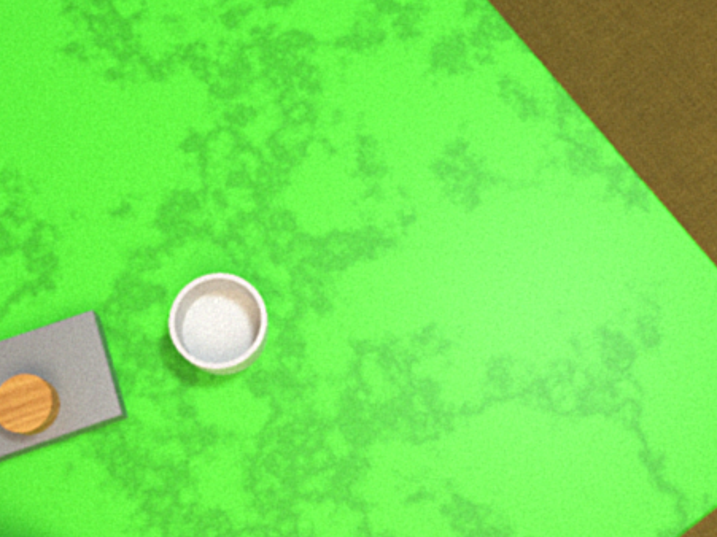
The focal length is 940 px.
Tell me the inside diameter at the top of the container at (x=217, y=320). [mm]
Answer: 48 mm.
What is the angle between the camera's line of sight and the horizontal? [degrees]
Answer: 74 deg.
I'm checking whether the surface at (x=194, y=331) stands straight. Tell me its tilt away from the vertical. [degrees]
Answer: 90 deg.
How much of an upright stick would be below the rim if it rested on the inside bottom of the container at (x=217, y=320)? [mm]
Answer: 23 mm.
